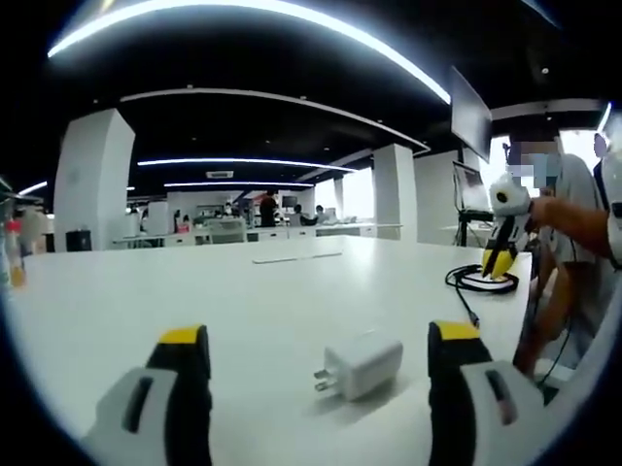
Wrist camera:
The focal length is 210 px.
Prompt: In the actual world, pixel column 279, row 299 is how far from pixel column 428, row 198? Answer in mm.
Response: Somewhere around 5472 millimeters.

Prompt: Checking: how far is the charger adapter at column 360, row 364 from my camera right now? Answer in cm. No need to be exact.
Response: About 10 centimeters from the camera.

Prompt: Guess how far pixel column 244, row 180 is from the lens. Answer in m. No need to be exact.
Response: About 5.82 meters from the camera.

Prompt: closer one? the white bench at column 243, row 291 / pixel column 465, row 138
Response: That would be the white bench at column 243, row 291.

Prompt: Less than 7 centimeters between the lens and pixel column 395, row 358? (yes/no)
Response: no

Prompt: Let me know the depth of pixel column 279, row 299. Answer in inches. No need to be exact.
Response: Estimated at 12 inches.

